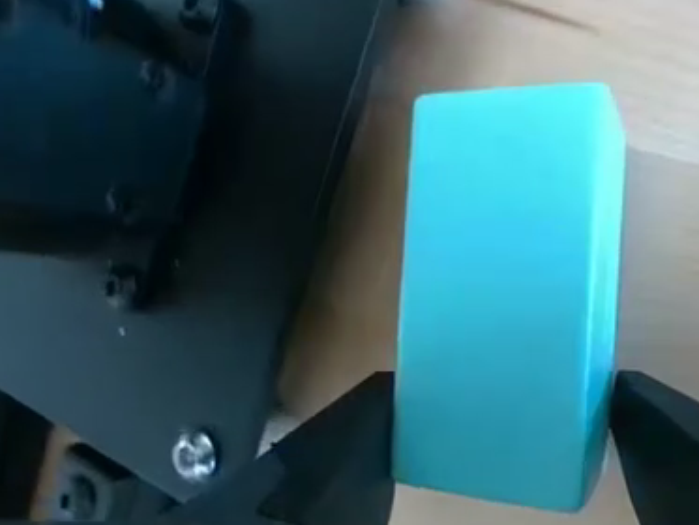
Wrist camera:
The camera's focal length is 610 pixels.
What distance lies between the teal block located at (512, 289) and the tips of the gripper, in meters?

0.028 m.

